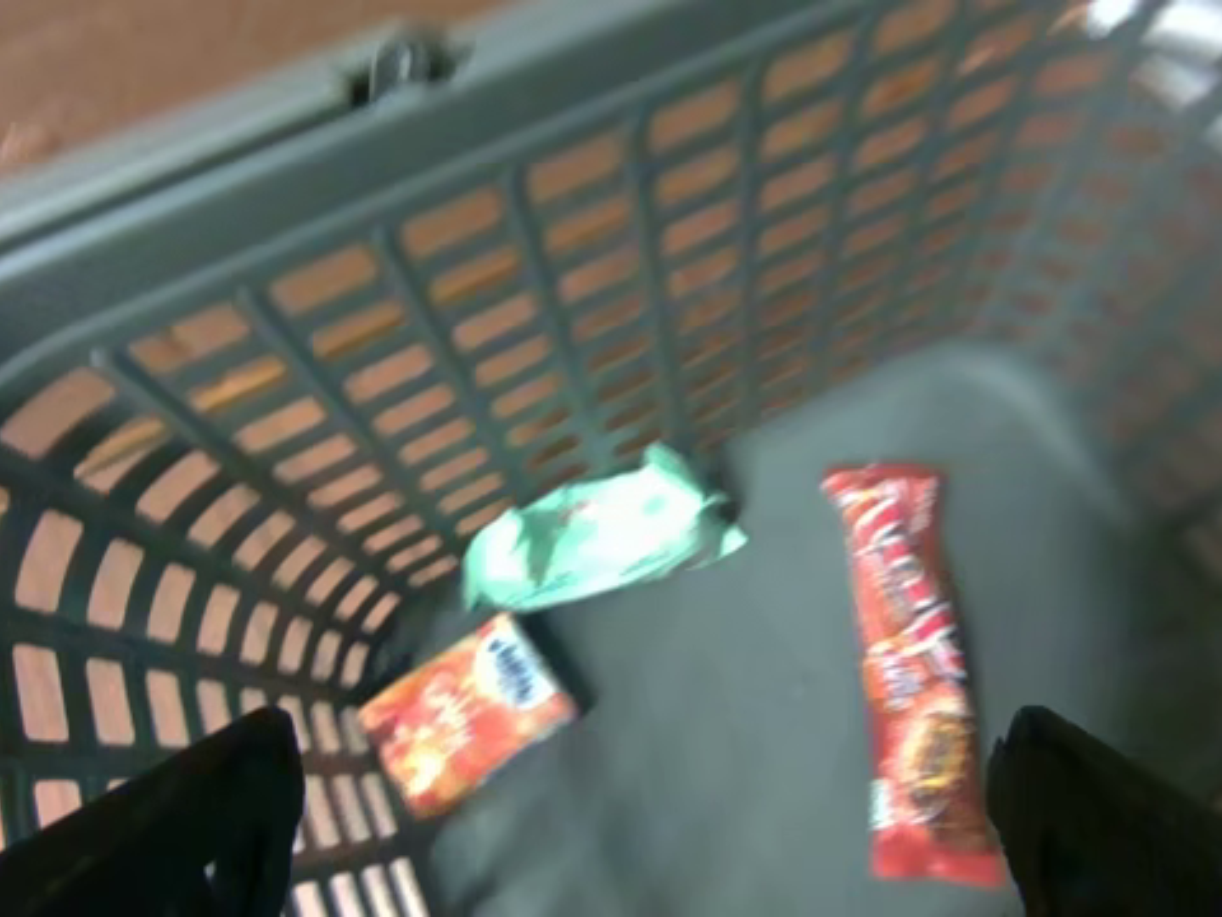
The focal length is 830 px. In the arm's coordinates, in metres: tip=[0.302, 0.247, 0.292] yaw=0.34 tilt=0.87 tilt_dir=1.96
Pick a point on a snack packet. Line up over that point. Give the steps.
Snack packet: at (477, 704)
Where the gripper would land: (674, 802)
Offset right in the picture: about -0.081 m
Offset up in the picture: about 0.036 m
Picture right, in the arm's axes = (cos(yaw), sin(yaw)) = (cos(0.34), sin(0.34)) = (0.943, 0.333)
Picture up, in the arm's axes = (-sin(yaw), cos(yaw)) = (-0.333, 0.943)
Move = offset right * picture right + offset up * picture up = -0.081 * (0.943, 0.333) + 0.036 * (-0.333, 0.943) = (-0.088, 0.007) m
Target = tip + move = (0.302, 0.247) + (-0.088, 0.007) = (0.214, 0.254) m
Distance to move = sqrt((-0.088)^2 + 0.007^2) = 0.088 m
Lined up to begin with (within 0.02 m)? 0.088 >= 0.02, so no
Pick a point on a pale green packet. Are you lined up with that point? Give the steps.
Pale green packet: at (619, 531)
Where the gripper would land: (674, 802)
Offset right in the picture: about -0.022 m
Offset up in the picture: about 0.105 m
Picture right, in the arm's axes = (cos(yaw), sin(yaw)) = (cos(0.34), sin(0.34)) = (0.943, 0.333)
Picture up, in the arm's axes = (-sin(yaw), cos(yaw)) = (-0.333, 0.943)
Move = offset right * picture right + offset up * picture up = -0.022 * (0.943, 0.333) + 0.105 * (-0.333, 0.943) = (-0.056, 0.092) m
Target = tip + move = (0.302, 0.247) + (-0.056, 0.092) = (0.246, 0.339) m
Distance to move = sqrt((-0.056)^2 + 0.092^2) = 0.108 m
Lined up (within 0.02 m)? 0.108 >= 0.02, so no
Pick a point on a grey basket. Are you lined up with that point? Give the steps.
Grey basket: at (352, 309)
Where the gripper would land: (674, 802)
Offset right in the picture: about -0.086 m
Offset up in the picture: about 0.120 m
Picture right, in the arm's axes = (cos(yaw), sin(yaw)) = (cos(0.34), sin(0.34)) = (0.943, 0.333)
Picture up, in the arm's axes = (-sin(yaw), cos(yaw)) = (-0.333, 0.943)
Move = offset right * picture right + offset up * picture up = -0.086 * (0.943, 0.333) + 0.120 * (-0.333, 0.943) = (-0.121, 0.085) m
Target = tip + move = (0.302, 0.247) + (-0.121, 0.085) = (0.181, 0.332) m
Distance to move = sqrt((-0.121)^2 + 0.085^2) = 0.148 m
Lined up (within 0.02 m)? 0.148 >= 0.02, so no
